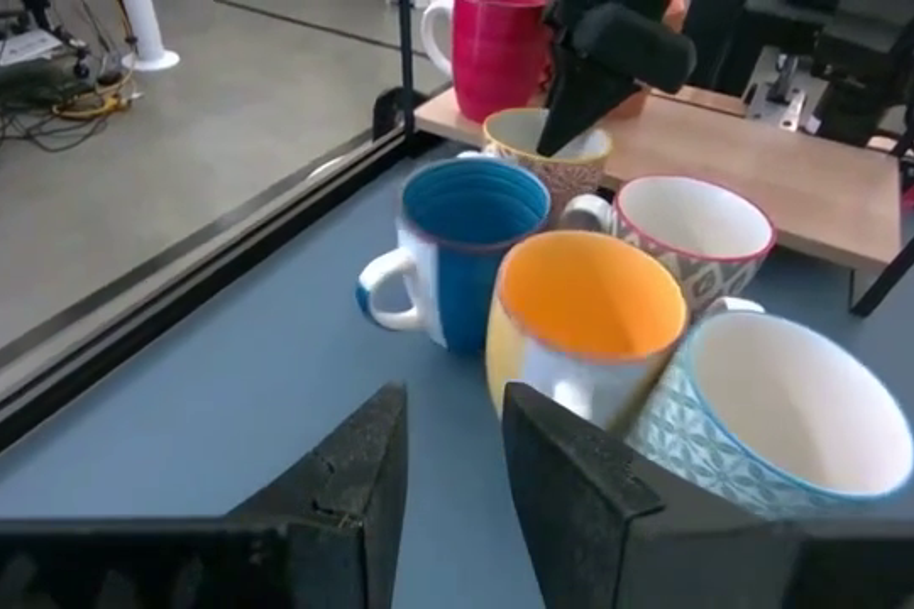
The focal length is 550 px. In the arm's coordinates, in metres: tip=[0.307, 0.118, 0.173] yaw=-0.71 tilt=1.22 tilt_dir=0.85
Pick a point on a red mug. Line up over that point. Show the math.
Red mug: pixel (501, 49)
Where the gripper would land: below the image
Error right in the image ≈ 0.069 m
Error up in the image ≈ 0.420 m
Image right, in the arm's axes = (cos(yaw), sin(yaw)) = (cos(-0.71), sin(-0.71)) = (0.758, -0.652)
Image up, in the arm's axes = (-sin(yaw), cos(yaw)) = (0.652, 0.758)
Move = error right × image right + error up × image up = 0.069 × (0.758, -0.652) + 0.420 × (0.652, 0.758) = (0.326, 0.273) m
Goal = tip + move = (0.307, 0.118) + (0.326, 0.273) = (0.633, 0.391) m
Length of the move = √(0.326² + 0.273²) = 0.425 m
Lined up before moving (within 0.02 m)? 0.425 ≥ 0.02, so no
